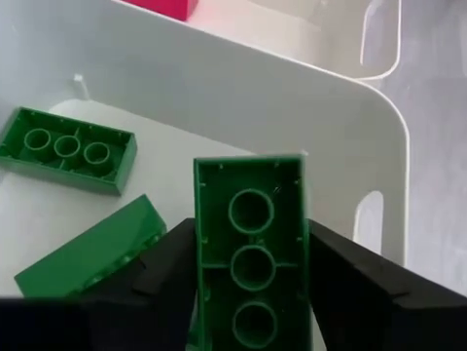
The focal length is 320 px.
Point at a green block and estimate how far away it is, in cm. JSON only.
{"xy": [251, 220], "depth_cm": 9.2}
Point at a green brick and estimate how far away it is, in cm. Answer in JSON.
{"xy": [74, 152], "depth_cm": 16.8}
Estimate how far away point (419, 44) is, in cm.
29.1
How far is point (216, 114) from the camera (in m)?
0.18
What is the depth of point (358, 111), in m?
0.15
